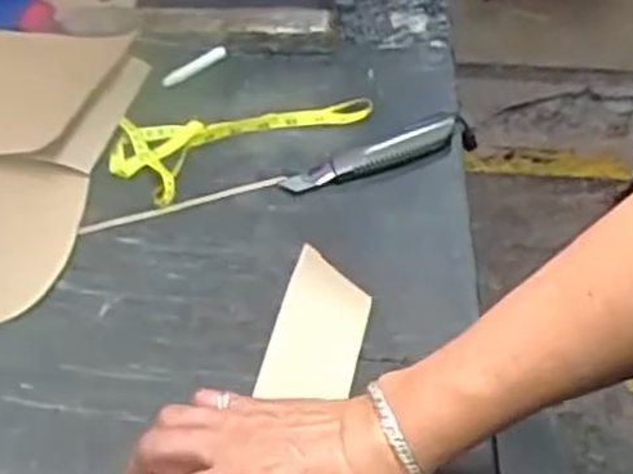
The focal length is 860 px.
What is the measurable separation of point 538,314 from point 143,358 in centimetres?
27.7

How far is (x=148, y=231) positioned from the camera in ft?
2.235

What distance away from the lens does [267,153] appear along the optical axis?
0.759 metres

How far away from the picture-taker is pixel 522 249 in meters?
2.042

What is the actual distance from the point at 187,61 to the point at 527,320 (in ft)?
1.898

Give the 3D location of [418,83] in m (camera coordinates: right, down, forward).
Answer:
(0.102, -0.154, 0.859)

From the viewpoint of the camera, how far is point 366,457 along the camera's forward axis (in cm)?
43.3

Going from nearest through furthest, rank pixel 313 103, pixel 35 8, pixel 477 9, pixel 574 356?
pixel 574 356 → pixel 313 103 → pixel 35 8 → pixel 477 9

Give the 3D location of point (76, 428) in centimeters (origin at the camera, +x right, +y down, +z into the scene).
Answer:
(-15.2, 12.1, 53.9)

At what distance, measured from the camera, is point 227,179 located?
0.731 m

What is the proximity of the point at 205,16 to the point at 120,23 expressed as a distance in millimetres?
90

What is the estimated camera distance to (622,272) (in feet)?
1.344

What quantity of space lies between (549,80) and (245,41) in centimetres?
147.9

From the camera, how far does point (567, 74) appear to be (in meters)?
2.199

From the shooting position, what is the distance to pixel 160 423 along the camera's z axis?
459mm

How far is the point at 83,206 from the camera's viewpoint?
686 mm

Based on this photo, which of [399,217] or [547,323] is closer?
[547,323]

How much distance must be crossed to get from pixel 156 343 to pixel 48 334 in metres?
0.078

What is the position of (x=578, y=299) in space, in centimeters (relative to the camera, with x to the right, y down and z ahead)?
(12.7, 3.0, 41.7)

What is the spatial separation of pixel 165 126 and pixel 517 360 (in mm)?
458

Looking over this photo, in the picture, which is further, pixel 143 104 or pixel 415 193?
pixel 143 104

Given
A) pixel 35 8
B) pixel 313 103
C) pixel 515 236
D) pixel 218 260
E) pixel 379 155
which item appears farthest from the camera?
pixel 515 236

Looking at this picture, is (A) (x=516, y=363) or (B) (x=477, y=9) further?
(B) (x=477, y=9)
